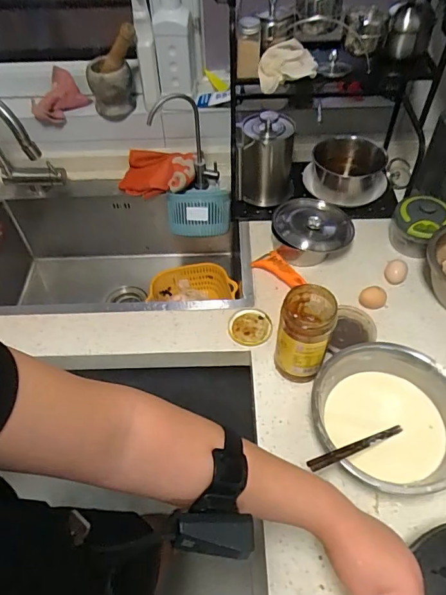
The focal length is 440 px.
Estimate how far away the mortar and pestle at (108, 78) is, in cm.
102.3
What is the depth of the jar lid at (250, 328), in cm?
84.8
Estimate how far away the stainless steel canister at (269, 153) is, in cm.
105.9
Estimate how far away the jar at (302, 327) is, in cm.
73.4
